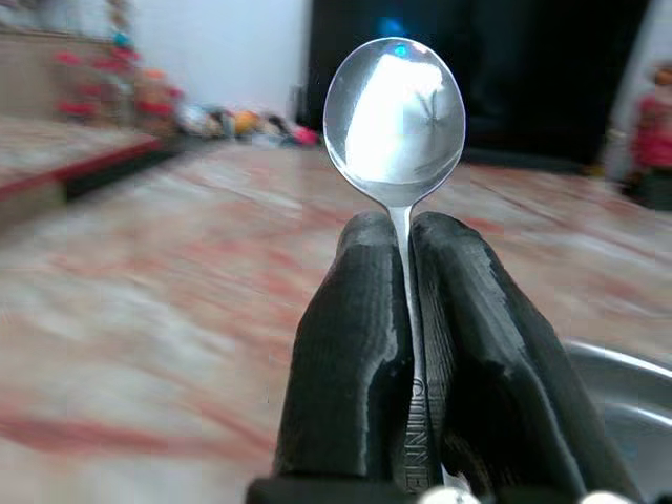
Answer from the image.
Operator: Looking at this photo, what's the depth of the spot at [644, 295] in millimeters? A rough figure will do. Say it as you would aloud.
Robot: Three hundred eighty-five millimetres
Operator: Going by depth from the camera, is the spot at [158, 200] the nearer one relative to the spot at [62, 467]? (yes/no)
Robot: No
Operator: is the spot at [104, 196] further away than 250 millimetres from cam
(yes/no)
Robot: Yes
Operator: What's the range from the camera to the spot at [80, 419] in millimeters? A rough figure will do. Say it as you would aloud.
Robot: Two hundred fifteen millimetres
